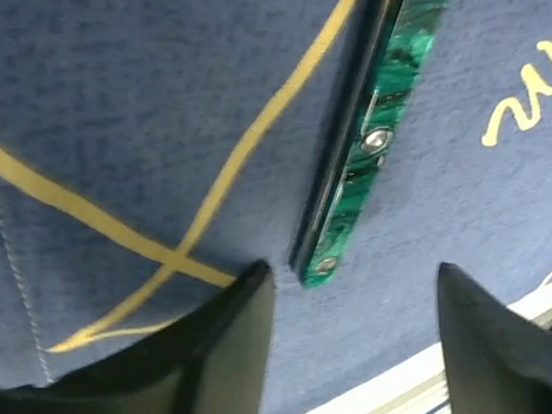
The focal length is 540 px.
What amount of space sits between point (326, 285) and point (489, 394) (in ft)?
0.270

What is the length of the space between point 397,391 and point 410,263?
0.164 metres

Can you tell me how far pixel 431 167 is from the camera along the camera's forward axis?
0.488ft

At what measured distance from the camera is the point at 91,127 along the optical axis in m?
0.087

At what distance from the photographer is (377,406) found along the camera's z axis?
322 mm

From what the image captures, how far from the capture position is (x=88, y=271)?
0.363 feet

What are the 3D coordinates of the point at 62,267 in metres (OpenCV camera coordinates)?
(-0.039, 0.011, 0.106)

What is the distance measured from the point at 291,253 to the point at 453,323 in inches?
1.81

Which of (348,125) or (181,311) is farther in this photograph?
(181,311)

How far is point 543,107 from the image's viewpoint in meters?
0.155

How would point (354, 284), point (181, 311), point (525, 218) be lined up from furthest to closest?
point (525, 218), point (354, 284), point (181, 311)

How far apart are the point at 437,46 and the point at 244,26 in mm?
47

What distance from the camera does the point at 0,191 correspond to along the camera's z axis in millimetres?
88

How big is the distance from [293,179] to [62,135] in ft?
0.168

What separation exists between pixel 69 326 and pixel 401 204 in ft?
0.300

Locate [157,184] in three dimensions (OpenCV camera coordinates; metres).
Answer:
(-0.021, -0.004, 0.102)

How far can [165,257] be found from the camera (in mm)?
119

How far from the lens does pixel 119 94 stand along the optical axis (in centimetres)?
8.5

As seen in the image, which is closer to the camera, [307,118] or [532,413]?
[532,413]

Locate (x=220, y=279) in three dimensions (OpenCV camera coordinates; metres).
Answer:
(-0.013, 0.018, 0.136)

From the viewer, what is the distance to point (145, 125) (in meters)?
0.091

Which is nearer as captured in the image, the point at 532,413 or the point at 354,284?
the point at 532,413

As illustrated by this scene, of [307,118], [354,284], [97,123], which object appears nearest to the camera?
[97,123]
